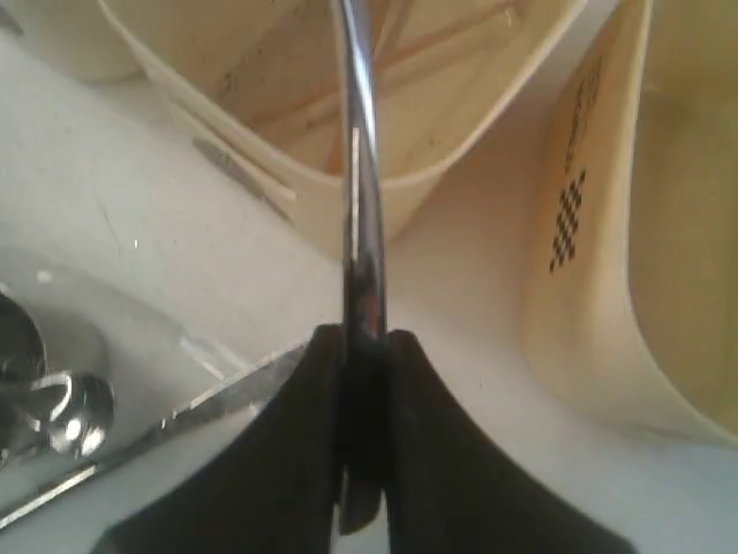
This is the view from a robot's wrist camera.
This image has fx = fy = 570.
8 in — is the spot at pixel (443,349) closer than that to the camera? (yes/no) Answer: No
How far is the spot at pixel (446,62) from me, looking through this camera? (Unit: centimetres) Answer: 39.2 cm.
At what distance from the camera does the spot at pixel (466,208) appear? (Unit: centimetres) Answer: I'd say 36.8 cm.
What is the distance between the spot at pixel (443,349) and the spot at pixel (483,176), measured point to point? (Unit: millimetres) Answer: Roughly 119 mm in a straight line.
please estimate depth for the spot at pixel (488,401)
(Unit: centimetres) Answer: Maybe 33.1 cm.
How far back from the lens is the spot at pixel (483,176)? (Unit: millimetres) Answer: Depth: 376 mm.
